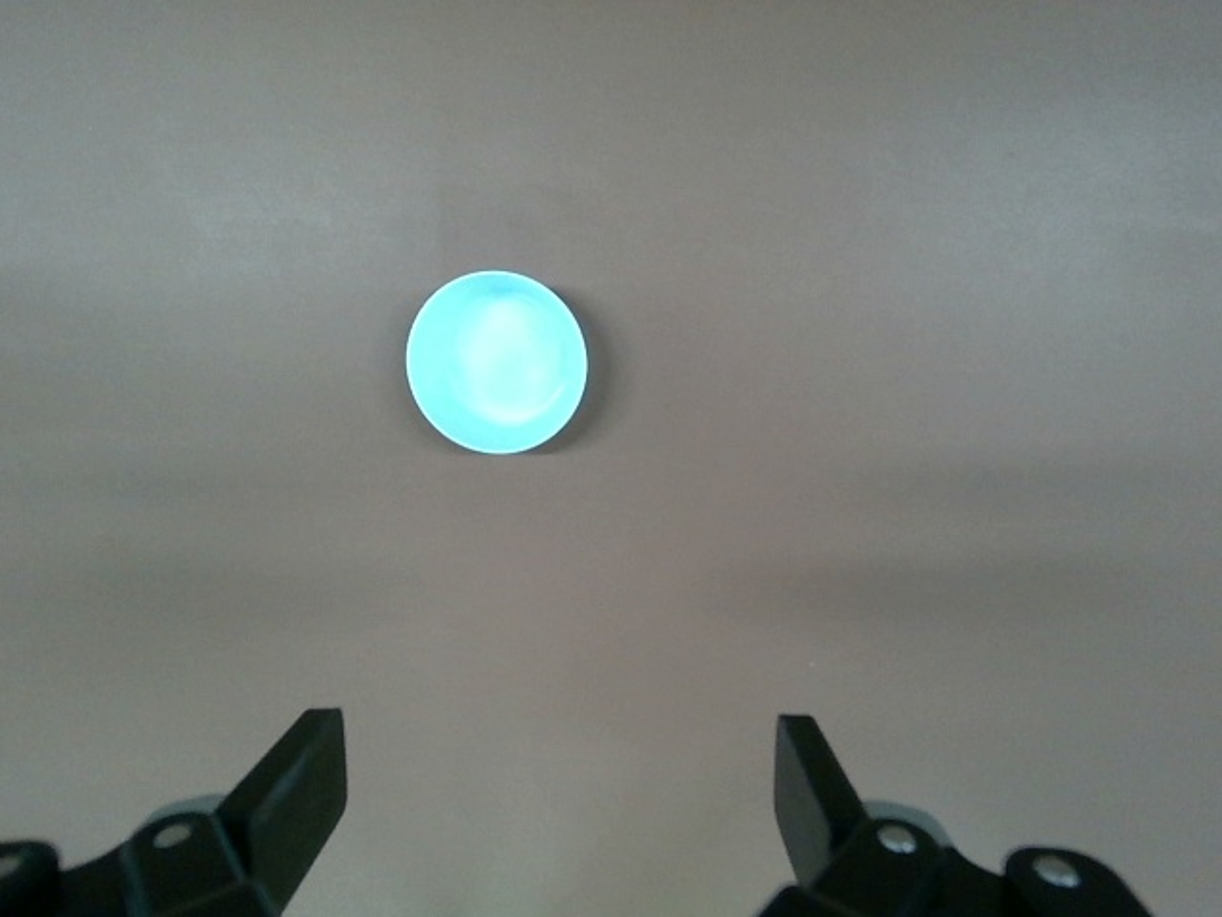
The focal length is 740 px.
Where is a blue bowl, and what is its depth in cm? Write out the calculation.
Pixel: (497, 362)
Edge pixels: (431, 296), (562, 427)
Size in pixels = √((562 - 431)² + (427 - 296)²) = 185 px
Real size ≈ 12.1 cm
Distance = focal length × real size / size in pixels = 740 × 12.1 / 185 = 48.4 cm
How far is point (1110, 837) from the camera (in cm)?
58.9
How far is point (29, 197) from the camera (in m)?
0.52
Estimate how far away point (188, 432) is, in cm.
54.7
